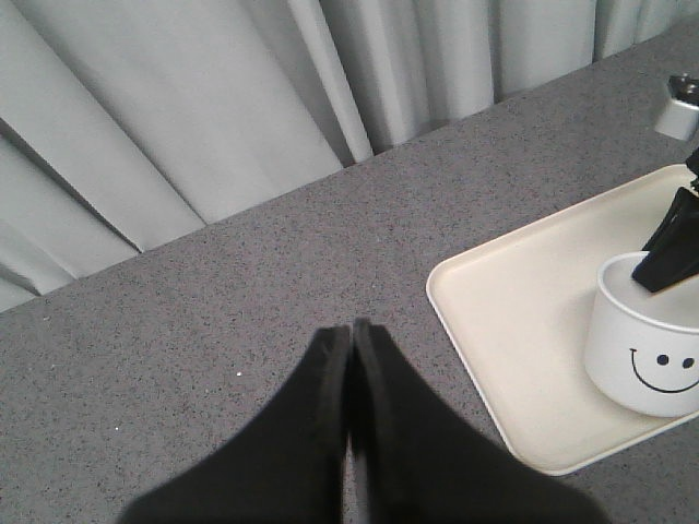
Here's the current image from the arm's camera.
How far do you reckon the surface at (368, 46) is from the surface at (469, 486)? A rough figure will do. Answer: 0.60 meters
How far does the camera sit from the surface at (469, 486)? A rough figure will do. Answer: 0.06 meters
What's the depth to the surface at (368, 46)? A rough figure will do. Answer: 0.61 meters
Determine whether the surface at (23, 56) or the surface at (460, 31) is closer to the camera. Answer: the surface at (23, 56)
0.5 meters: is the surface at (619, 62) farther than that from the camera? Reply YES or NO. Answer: YES
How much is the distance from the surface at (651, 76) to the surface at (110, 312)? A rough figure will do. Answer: 0.70 meters
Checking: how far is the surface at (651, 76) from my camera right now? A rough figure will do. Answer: 0.65 meters
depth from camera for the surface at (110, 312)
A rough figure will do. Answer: 0.64 meters
